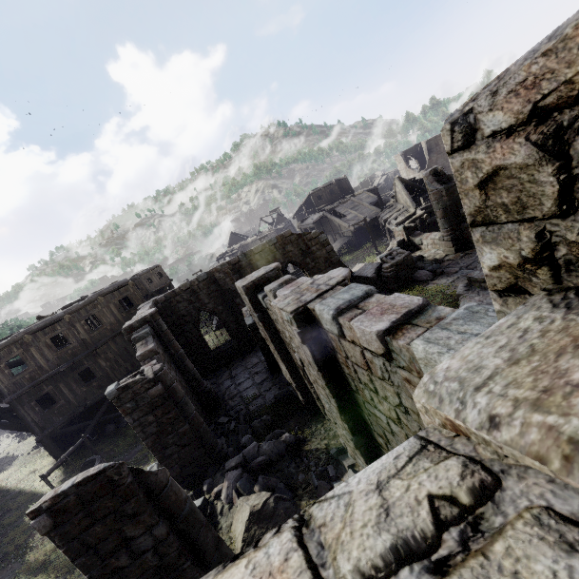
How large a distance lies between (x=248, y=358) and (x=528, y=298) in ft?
62.5

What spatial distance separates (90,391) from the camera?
19610 millimetres

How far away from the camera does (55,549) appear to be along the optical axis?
10.2 metres

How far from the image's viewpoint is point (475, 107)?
3.60 feet

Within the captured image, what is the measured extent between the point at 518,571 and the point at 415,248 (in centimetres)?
2555

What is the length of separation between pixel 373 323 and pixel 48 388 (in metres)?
22.1

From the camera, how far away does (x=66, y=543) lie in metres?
4.67

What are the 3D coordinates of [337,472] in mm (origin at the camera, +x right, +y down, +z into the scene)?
(1225, 4724, 7843)

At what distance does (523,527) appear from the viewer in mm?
595

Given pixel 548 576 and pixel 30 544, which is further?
pixel 30 544

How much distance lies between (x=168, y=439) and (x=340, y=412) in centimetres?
642

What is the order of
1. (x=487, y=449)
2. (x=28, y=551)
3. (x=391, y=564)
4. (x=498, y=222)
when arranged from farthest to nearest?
(x=28, y=551) → (x=498, y=222) → (x=487, y=449) → (x=391, y=564)

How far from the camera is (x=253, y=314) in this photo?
10737 mm

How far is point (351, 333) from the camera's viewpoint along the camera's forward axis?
433cm

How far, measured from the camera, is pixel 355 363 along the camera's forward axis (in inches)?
191

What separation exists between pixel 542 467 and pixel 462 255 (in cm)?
2135

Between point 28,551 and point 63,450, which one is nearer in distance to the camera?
point 28,551

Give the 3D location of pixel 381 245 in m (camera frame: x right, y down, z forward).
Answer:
(10.80, -5.12, 35.89)

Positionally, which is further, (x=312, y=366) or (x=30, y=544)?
(x=30, y=544)

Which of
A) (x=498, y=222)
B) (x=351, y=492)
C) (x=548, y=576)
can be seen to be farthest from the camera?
(x=498, y=222)

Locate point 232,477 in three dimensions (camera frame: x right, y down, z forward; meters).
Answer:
(-1.63, 5.37, 8.62)

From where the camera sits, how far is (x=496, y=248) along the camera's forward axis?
1310mm

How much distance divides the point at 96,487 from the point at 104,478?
0.16 meters
